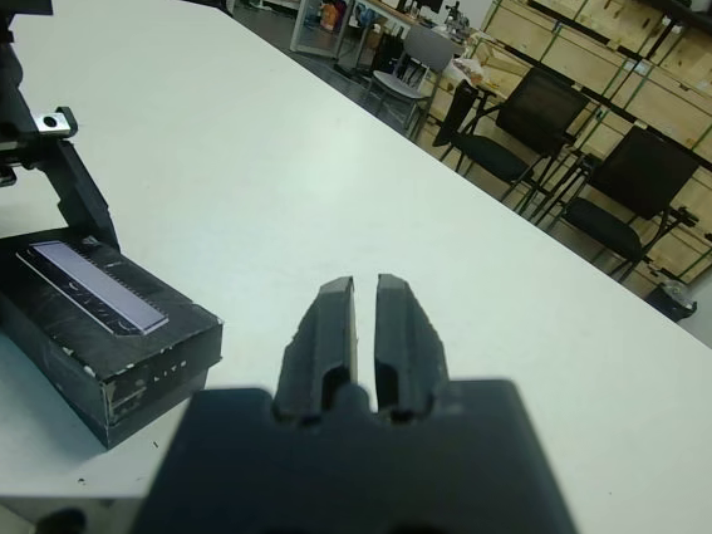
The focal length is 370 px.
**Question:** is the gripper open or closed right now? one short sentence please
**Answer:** it's nearly closed, with just a small gap between the fingers.

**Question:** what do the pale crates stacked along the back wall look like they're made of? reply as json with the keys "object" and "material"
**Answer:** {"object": "crates along the back wall", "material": "wood"}

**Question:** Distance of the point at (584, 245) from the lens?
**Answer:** 2363 millimetres

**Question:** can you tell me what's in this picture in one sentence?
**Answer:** a dark two-fingered gripper hovers over a big white table with a worn black box on the left, and there are some chairs and strapped wooden crates in the background.

